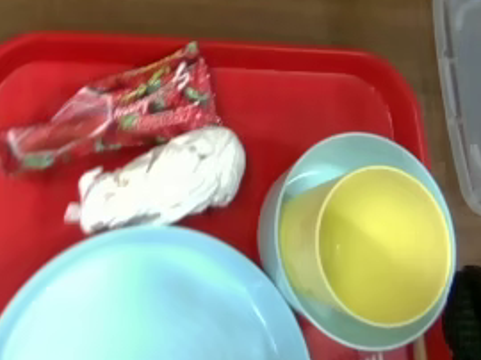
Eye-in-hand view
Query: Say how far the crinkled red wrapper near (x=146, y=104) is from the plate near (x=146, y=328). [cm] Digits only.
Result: 12.5
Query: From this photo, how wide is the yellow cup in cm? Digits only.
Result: 8.4
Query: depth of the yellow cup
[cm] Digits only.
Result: 28.4
